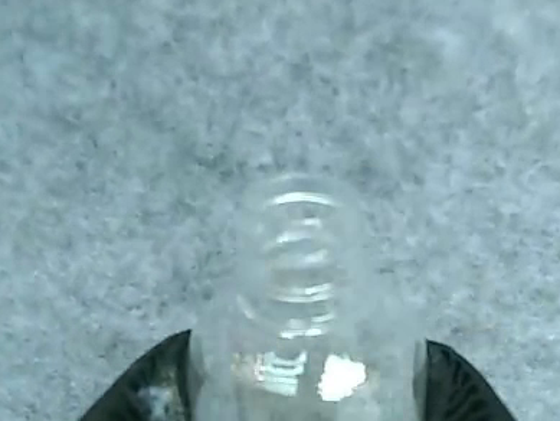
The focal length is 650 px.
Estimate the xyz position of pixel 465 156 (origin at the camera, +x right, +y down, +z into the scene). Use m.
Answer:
(0.036, -0.011, 0.125)

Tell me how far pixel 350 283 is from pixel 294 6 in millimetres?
55

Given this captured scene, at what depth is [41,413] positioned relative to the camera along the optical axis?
0.170 meters

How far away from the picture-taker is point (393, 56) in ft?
0.388

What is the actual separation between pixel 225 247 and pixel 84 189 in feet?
0.104

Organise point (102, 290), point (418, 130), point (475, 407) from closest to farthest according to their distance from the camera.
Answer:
point (475, 407)
point (418, 130)
point (102, 290)

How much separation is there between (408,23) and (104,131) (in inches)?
2.47

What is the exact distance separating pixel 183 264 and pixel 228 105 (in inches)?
1.52

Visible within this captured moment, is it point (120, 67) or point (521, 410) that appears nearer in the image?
point (120, 67)

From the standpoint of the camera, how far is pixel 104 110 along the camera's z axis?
13.1 cm

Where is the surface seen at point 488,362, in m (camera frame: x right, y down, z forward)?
(0.048, 0.035, 0.146)

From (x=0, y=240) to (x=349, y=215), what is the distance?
7.7cm

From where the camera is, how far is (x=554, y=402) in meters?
0.149

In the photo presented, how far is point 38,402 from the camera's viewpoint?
0.554ft

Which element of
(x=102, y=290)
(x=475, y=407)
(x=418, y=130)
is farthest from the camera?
(x=102, y=290)

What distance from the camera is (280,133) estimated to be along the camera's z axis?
12.8 centimetres

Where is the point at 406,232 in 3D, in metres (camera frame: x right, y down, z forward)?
(0.026, 0.005, 0.134)

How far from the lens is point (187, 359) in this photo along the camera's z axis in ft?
0.389

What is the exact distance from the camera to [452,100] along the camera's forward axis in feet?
0.394

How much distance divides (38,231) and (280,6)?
0.238 ft

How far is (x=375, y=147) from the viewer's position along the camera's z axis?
0.127 meters

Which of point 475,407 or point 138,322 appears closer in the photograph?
point 475,407

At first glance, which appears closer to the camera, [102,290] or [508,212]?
[508,212]
